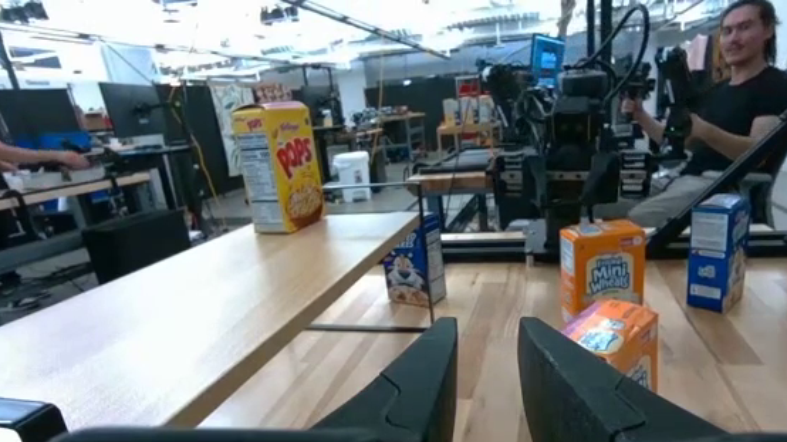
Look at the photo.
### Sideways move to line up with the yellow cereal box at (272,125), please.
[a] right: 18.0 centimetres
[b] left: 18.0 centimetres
[b] left: 18.0 centimetres

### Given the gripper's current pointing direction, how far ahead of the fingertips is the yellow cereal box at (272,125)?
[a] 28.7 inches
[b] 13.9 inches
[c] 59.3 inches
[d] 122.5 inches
[b] 13.9 inches

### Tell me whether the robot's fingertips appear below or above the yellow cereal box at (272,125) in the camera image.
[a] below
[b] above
[a] below

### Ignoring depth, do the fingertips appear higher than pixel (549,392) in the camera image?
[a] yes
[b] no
[a] yes

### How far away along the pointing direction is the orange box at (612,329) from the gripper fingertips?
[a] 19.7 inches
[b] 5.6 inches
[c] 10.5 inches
[b] 5.6 inches

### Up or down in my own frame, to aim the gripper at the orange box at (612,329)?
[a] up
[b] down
[b] down

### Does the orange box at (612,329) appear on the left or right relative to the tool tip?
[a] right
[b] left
[a] right

